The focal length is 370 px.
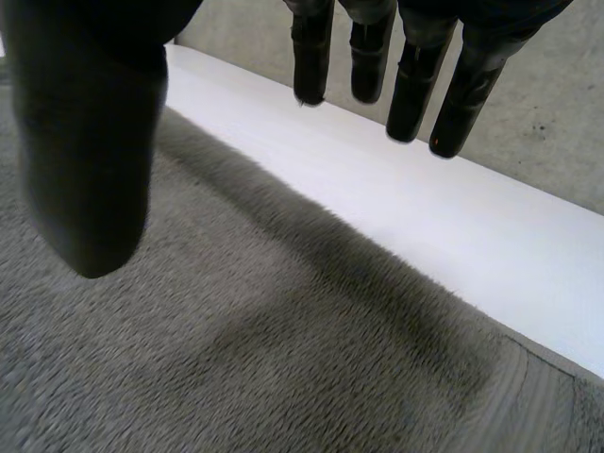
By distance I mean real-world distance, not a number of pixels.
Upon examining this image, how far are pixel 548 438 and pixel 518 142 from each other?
0.46 meters

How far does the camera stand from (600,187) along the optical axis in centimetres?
50.1

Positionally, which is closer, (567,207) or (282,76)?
(567,207)

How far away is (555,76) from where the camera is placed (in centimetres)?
48.7

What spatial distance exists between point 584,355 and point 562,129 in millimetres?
380

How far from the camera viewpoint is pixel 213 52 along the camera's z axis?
31.05 inches

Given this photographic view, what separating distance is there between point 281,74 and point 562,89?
0.46m

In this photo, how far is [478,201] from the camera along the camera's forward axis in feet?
1.37

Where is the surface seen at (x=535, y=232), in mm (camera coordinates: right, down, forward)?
(249, 10, 388)

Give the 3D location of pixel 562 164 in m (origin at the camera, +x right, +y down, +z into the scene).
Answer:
(0.370, -0.082, 0.516)

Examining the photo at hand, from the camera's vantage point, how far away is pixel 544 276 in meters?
0.31

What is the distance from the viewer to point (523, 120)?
1.719 ft

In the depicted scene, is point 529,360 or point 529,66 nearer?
point 529,360

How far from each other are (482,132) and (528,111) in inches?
2.52

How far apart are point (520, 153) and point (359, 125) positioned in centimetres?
23.9

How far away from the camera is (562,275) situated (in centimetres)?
32.3

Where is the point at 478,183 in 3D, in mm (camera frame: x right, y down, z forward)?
(229, -51, 473)

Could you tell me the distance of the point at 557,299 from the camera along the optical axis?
287 mm

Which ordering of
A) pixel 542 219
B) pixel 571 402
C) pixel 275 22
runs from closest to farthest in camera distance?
pixel 571 402 → pixel 542 219 → pixel 275 22

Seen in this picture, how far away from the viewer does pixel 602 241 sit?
41.4 centimetres

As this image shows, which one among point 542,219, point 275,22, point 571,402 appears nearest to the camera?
point 571,402

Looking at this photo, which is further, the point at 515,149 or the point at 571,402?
the point at 515,149

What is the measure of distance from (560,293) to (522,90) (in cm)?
33.8
